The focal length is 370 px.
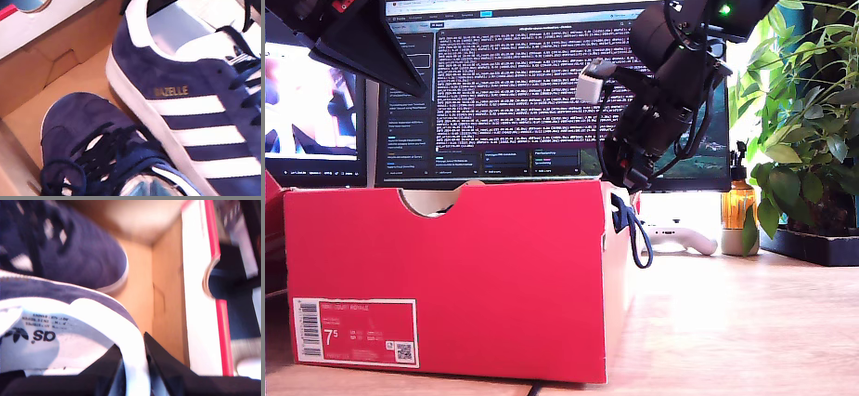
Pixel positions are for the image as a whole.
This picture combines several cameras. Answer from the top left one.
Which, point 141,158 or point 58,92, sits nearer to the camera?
point 141,158

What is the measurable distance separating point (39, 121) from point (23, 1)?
0.642ft

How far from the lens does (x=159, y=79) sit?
292 millimetres

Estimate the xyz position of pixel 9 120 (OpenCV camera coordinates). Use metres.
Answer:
(-0.130, 0.024, 0.400)

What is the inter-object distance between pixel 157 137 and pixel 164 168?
57 millimetres

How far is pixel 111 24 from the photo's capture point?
1.390ft

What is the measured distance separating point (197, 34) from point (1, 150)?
0.19 meters

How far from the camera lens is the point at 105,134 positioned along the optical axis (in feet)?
0.99

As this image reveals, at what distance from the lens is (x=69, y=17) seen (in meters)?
0.38

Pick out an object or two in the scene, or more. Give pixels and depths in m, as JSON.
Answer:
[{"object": "striped shoe", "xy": [236, 147], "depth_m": 0.262}]

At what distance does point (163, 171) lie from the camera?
24.7 cm

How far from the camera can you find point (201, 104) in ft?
0.90

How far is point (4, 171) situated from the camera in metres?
0.24

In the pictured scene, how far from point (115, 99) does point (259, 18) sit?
0.571 ft

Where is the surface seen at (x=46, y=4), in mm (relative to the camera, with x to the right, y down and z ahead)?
(-78, -87, 351)

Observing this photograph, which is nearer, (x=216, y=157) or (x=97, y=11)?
(x=216, y=157)

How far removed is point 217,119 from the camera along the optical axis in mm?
269
